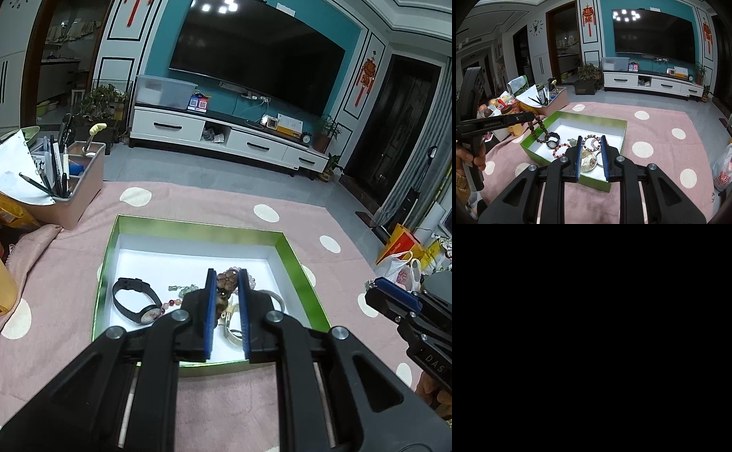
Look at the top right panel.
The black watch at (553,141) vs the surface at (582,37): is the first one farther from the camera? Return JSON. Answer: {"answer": false}
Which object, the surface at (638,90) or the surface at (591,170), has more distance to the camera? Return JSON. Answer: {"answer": "surface at (638,90)"}
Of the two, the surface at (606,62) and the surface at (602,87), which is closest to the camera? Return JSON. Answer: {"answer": "surface at (606,62)"}
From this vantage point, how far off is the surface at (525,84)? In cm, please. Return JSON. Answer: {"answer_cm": 61}
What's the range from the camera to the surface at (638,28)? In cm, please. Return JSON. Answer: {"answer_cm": 132}
